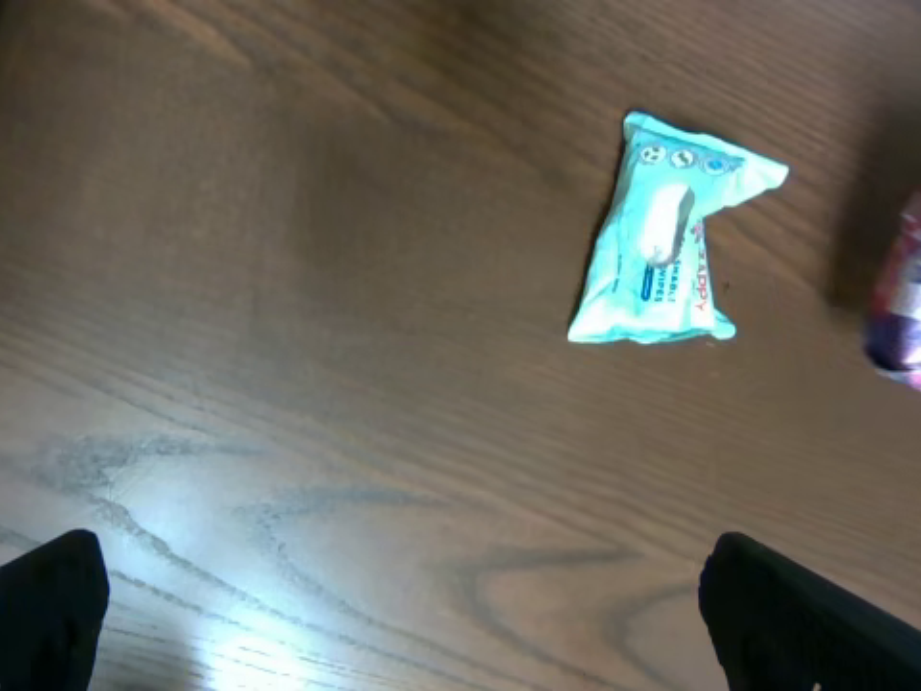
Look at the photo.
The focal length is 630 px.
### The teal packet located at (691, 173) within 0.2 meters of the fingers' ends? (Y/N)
N

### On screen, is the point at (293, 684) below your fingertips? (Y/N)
Y

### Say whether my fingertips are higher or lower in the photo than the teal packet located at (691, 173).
lower

